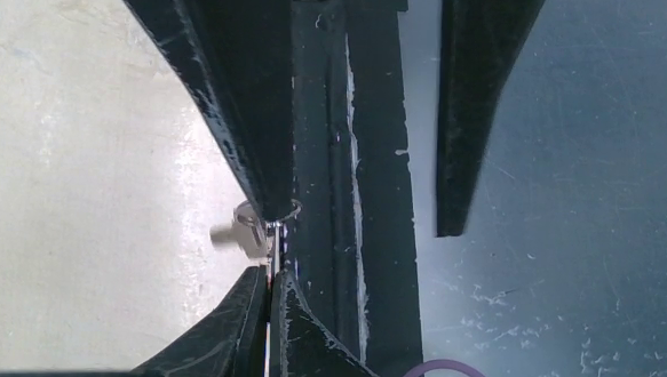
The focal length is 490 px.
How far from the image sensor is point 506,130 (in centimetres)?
46.1

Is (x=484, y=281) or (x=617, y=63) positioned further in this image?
(x=617, y=63)

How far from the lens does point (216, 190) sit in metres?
0.41

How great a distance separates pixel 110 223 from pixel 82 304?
6.7 cm

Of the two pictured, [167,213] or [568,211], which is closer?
[167,213]

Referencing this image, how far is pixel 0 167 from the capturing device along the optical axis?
38.9 cm

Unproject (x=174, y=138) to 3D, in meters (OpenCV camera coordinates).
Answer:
(-0.139, -0.043, 0.419)

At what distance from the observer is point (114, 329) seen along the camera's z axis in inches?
14.49

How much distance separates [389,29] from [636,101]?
24.7 cm

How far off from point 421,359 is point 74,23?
0.42 m

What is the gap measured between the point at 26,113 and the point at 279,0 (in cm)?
40.1

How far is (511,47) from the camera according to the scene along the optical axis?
0.07m

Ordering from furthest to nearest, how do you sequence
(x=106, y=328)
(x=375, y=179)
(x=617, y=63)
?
(x=617, y=63) > (x=375, y=179) > (x=106, y=328)

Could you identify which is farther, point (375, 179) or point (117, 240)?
point (375, 179)

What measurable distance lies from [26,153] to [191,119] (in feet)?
0.46

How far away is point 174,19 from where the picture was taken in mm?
81

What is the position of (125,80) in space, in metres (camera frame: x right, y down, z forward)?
(-0.186, -0.096, 0.427)

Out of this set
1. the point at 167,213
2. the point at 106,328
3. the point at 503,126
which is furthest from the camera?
the point at 503,126

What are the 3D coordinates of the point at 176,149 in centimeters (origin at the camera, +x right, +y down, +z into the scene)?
(-13.6, -3.4, 41.7)

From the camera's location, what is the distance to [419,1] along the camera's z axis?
488 millimetres

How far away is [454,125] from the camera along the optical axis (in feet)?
0.28

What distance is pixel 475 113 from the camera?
0.269ft

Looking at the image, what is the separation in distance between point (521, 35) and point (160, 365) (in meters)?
0.07
